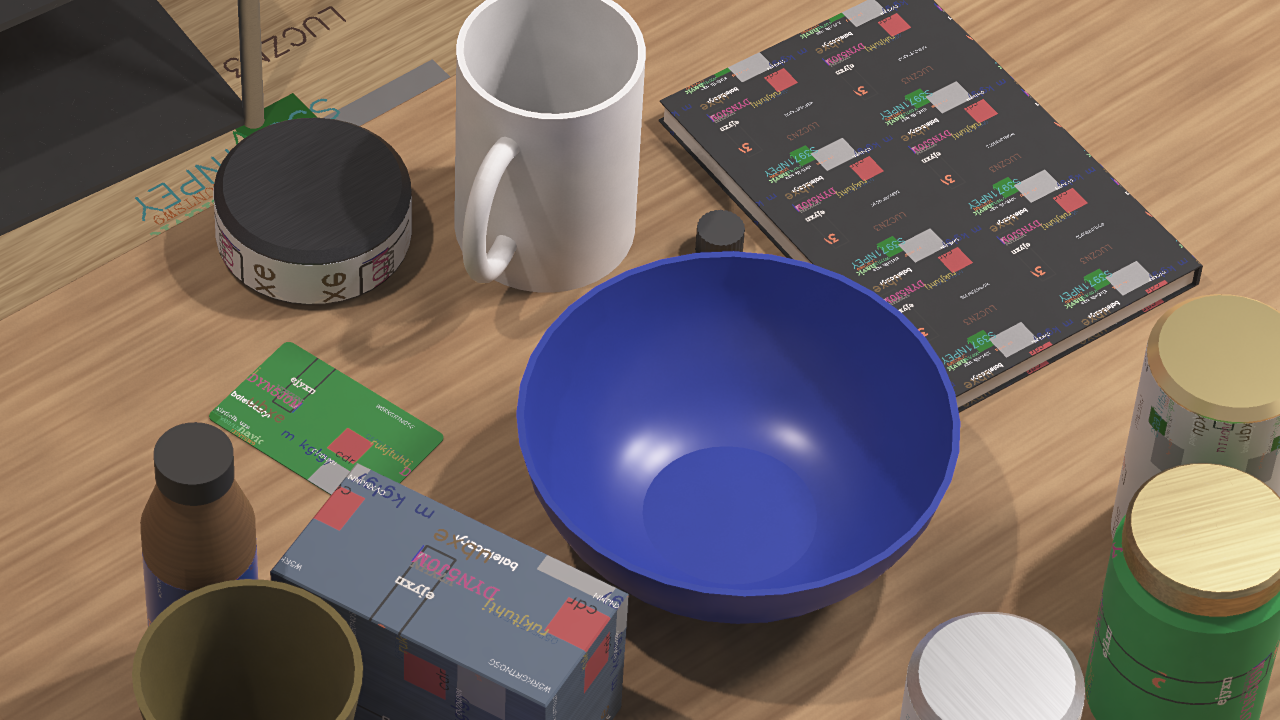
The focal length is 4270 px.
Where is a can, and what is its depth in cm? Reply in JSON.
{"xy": [313, 211], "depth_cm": 182.5}
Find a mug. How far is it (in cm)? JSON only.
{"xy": [540, 167], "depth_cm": 178.6}
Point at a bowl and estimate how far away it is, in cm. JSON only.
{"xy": [737, 434], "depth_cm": 179.4}
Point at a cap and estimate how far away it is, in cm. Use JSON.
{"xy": [719, 232], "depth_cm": 185.4}
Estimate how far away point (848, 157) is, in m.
1.89
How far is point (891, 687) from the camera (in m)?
1.72
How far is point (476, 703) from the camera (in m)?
1.64
